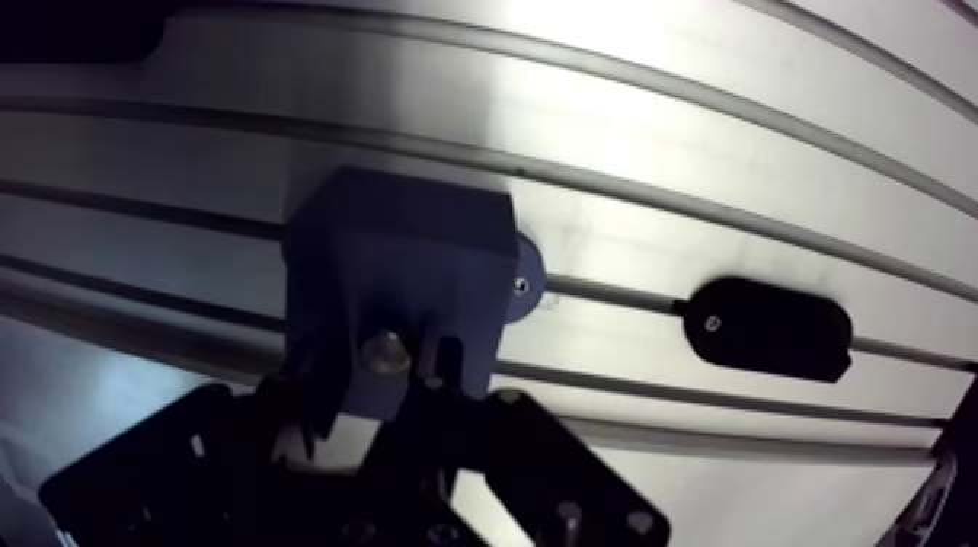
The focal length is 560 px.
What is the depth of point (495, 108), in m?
0.220
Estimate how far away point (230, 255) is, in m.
0.250
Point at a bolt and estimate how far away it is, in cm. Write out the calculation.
Pixel: (384, 355)
Opposite edges: (372, 336), (398, 374)
Apparent size = √((398 - 372)² + (374 - 336)²) = 46 px
True size ≈ 1.6 cm
Distance = focal length × true size / apparent size = 560 × 1.6 / 46 = 19.5 cm
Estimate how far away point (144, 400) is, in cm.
27.7
